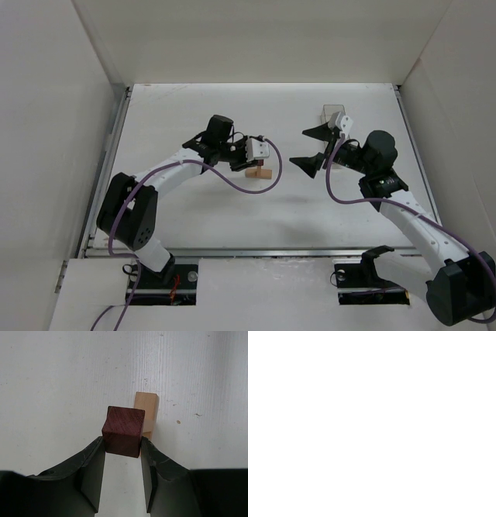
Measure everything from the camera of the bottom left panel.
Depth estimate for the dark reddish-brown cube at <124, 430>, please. 0.127 metres
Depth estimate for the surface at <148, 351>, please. 0.250 metres
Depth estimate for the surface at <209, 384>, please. 0.223 metres
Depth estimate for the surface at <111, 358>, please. 0.268 metres
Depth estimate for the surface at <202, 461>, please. 0.225 metres
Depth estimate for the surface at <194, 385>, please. 0.229 metres
